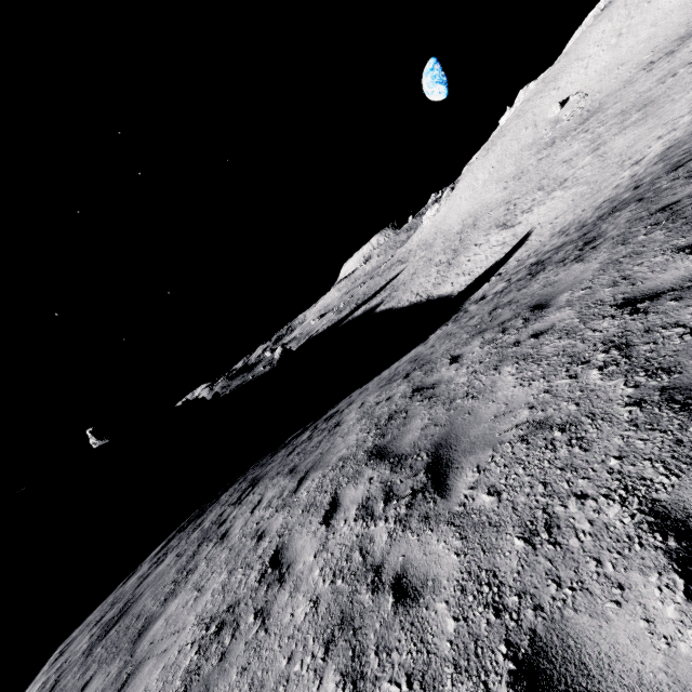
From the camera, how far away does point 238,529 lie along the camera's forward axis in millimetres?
7785

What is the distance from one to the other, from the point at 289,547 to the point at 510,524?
352 cm

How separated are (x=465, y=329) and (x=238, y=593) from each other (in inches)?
332

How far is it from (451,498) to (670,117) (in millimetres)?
29836

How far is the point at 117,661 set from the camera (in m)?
6.15

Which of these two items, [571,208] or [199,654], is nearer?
[199,654]

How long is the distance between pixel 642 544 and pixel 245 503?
30.5 feet

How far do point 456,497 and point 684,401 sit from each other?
1936 mm

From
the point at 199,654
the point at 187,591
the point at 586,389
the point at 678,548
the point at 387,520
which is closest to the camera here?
the point at 678,548

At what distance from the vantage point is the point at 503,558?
248 centimetres

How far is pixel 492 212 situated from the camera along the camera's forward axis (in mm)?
47875

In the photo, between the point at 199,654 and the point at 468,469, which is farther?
the point at 199,654

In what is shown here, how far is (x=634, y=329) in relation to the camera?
3.67 metres

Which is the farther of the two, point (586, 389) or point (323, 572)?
point (323, 572)

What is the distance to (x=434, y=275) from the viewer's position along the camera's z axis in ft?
160

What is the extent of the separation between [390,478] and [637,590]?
2965 millimetres

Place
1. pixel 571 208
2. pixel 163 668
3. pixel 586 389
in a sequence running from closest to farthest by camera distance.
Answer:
1. pixel 586 389
2. pixel 163 668
3. pixel 571 208

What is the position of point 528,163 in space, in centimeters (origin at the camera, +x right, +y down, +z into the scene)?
(2763, -2763, 5247)

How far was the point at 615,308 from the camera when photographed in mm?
4305

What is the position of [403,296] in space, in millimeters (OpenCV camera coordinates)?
(8803, -7487, 52656)

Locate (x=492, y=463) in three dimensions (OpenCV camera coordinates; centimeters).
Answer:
(144, 115, 339)

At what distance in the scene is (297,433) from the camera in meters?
17.5

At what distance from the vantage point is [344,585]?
346 cm
